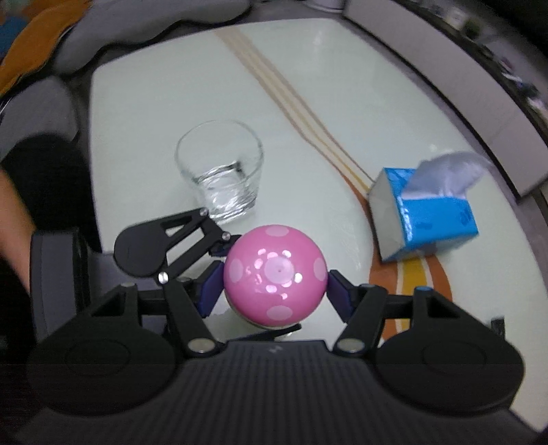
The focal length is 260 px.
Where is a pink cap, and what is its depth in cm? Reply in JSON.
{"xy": [274, 268], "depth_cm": 12.5}
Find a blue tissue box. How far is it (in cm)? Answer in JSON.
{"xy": [410, 227], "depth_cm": 24.3}
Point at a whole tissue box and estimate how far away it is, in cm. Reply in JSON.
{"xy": [421, 212], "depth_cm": 24.9}
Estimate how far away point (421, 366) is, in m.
0.044
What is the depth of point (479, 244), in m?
0.329
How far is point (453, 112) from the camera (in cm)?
127.5
